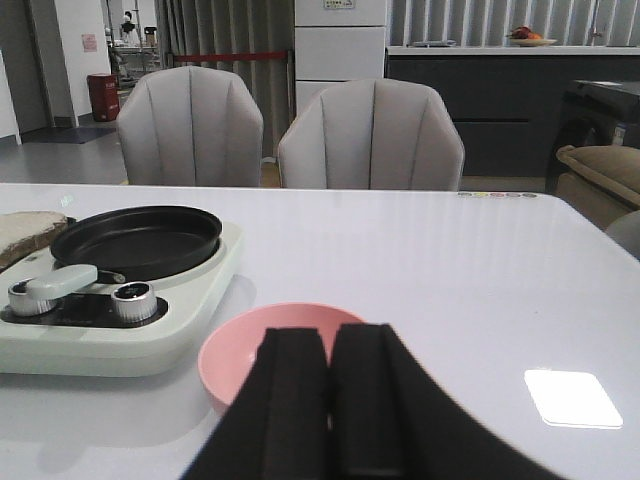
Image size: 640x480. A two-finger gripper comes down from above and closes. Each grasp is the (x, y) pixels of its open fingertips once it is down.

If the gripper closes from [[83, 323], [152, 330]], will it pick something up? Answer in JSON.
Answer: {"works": false, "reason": "misses"}

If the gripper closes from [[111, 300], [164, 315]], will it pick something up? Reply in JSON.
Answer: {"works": true}

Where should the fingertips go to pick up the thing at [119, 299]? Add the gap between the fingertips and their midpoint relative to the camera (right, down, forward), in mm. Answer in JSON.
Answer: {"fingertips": [[97, 315], [170, 301]], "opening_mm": 54, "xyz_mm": [-145, 63, 393]}

